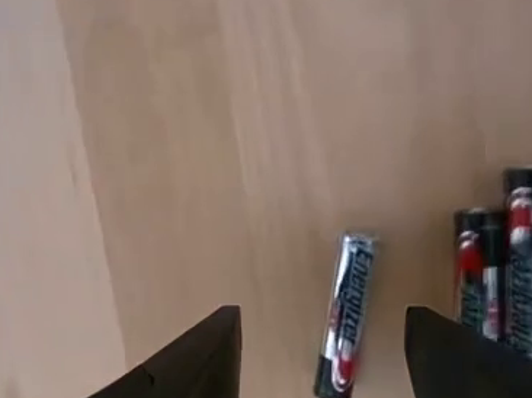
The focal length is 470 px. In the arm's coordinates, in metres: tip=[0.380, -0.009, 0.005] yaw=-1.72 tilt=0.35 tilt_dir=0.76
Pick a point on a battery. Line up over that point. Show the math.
Battery: at (335, 379)
Where the gripper would land: (340, 318)
Gap right in the image ~ -0.001 m
Gap up in the image ~ -0.016 m
Image right, in the arm's axes = (cos(yaw), sin(yaw)) = (cos(-1.72), sin(-1.72)) = (-0.149, -0.989)
Image up, in the arm's axes = (-sin(yaw), cos(yaw)) = (0.989, -0.149)
Move = gap right * image right + gap up * image up = -0.001 * (-0.149, -0.989) + (-0.016) * (0.989, -0.149) = (-0.016, 0.003) m
Target = tip + move = (0.380, -0.009) + (-0.016, 0.003) = (0.364, -0.006) m
Length of the move = sqrt((-0.016)**2 + 0.003**2) = 0.016 m
Lined up to begin with (within 0.02 m)? 0.016 < 0.02, so yes
